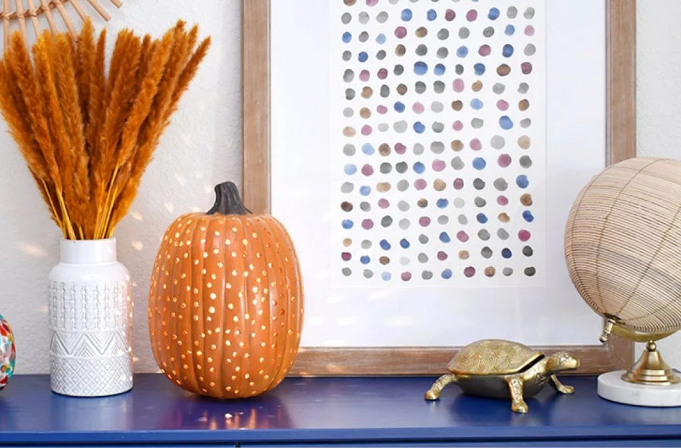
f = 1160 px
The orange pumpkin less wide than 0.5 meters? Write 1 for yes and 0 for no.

1

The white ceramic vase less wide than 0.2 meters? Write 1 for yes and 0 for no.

1

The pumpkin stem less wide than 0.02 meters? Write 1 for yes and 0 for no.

0

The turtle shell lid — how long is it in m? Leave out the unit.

0.13

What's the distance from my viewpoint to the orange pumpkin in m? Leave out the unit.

1.61

